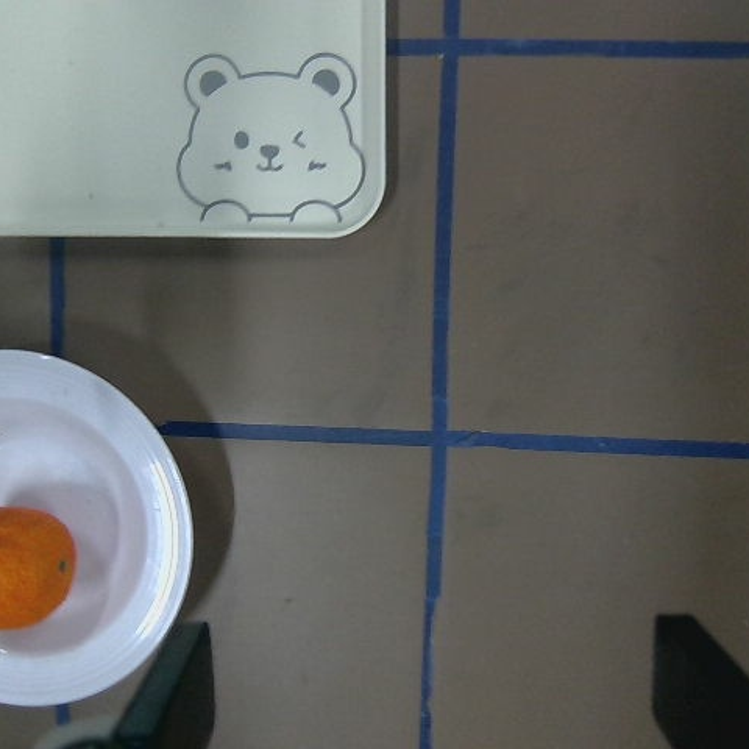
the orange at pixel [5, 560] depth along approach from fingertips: 24.3 centimeters
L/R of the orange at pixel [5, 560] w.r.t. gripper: Left
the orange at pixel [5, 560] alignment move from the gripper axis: Left by 22.2 centimeters; down by 7.0 centimeters
